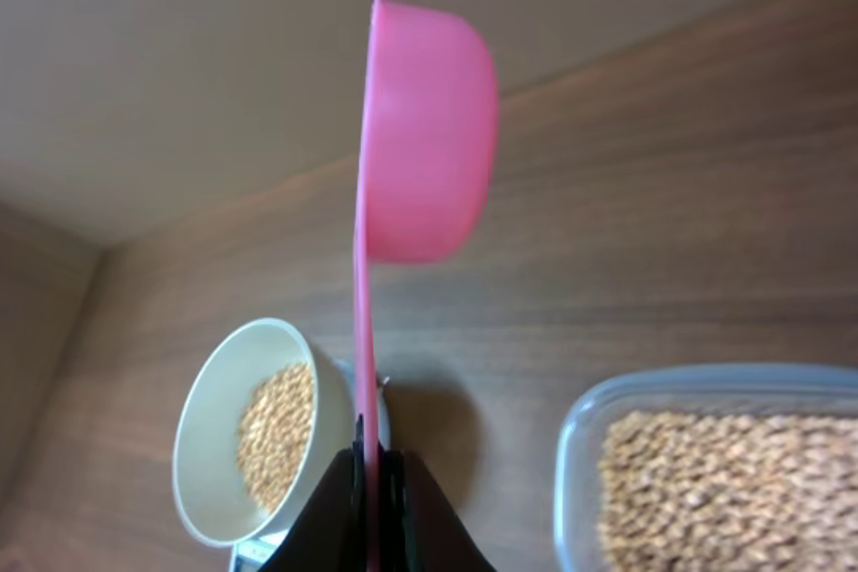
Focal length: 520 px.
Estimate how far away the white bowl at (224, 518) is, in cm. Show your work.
Physical size ~ 16.9 cm
Opposite edges: (186, 527), (318, 348)
Size in the image = sqrt((318 - 186)**2 + (527 - 348)**2) = 222 px
Distance = focal length * physical size / size in the image = 520 * 16.9 / 222 = 39.6 cm
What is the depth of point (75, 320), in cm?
101.2
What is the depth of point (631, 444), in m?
0.270
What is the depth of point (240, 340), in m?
0.441
